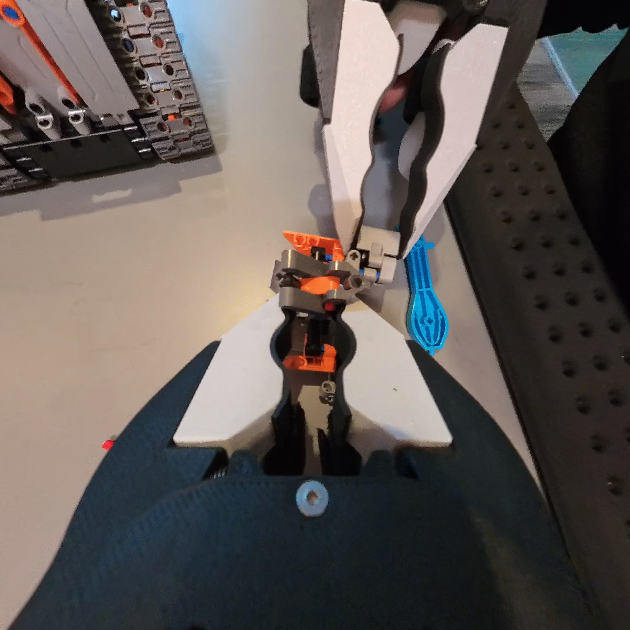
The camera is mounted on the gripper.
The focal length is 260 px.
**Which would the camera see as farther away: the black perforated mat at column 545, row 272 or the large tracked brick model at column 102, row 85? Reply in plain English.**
Seen from the camera, of the black perforated mat at column 545, row 272 and the large tracked brick model at column 102, row 85 the further one is the black perforated mat.

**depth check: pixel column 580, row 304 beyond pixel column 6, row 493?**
Yes

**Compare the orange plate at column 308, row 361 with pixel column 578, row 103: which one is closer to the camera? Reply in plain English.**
Between the orange plate at column 308, row 361 and pixel column 578, row 103, the one closer to the camera is the orange plate at column 308, row 361.

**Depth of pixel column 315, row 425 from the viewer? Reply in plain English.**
The range from the camera to pixel column 315, row 425 is 160 millimetres.

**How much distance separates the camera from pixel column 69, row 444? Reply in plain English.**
Seen from the camera, pixel column 69, row 444 lies at a depth of 145 millimetres.

